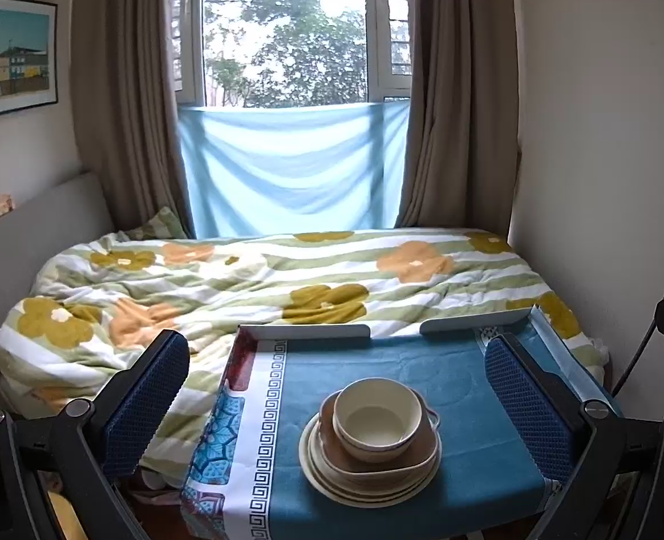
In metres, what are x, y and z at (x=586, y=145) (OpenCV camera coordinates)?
(0.915, -0.421, 0.963)

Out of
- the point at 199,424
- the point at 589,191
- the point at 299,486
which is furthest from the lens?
the point at 589,191

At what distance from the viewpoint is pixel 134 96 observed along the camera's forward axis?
1389mm

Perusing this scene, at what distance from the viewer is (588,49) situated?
2.613 feet

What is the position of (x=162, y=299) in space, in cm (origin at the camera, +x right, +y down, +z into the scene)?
(-60.6, 11.8, 116.2)

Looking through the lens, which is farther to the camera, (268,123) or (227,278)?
(268,123)

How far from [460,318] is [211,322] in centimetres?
74.0

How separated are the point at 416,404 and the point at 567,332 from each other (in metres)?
0.760

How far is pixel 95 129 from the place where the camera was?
1.421m

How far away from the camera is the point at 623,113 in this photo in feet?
2.382

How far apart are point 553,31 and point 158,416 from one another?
1.622 m

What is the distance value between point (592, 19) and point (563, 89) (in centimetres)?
33.4

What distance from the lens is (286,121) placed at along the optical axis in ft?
5.415

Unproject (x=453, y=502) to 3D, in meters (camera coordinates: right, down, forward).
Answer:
(0.163, 0.326, 0.389)

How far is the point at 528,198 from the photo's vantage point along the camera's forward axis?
4.757 ft

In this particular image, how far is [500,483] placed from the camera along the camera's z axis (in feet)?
1.306

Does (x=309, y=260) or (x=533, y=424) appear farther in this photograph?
(x=309, y=260)

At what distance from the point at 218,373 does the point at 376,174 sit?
143.7 cm

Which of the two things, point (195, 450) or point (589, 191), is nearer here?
point (195, 450)

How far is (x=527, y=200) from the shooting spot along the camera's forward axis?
1451 millimetres

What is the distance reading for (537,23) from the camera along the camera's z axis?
1.049 metres

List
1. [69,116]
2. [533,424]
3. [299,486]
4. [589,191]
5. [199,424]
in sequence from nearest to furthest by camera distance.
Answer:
[533,424] < [299,486] < [199,424] < [589,191] < [69,116]

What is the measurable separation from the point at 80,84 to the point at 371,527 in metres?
2.038
